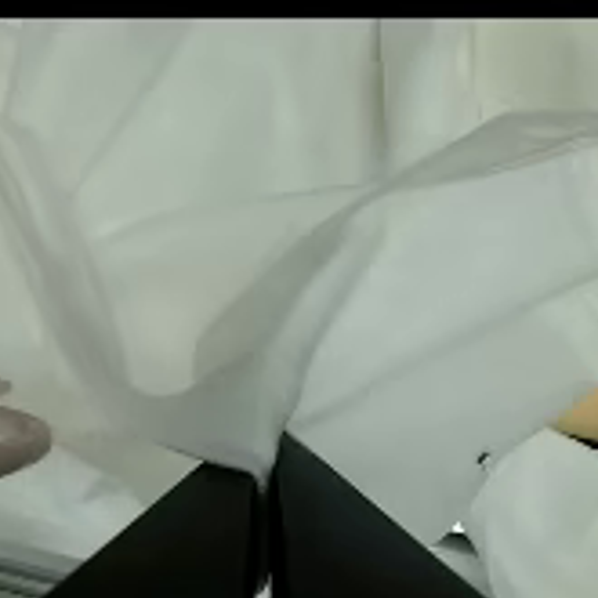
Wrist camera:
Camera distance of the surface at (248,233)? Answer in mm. 389 mm
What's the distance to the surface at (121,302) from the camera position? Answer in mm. 398 mm
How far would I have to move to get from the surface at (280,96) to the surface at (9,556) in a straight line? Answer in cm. 31.0 cm
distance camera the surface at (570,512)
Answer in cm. 42.6 cm
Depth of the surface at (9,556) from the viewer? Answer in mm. 479 mm
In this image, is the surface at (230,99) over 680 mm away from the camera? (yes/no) No
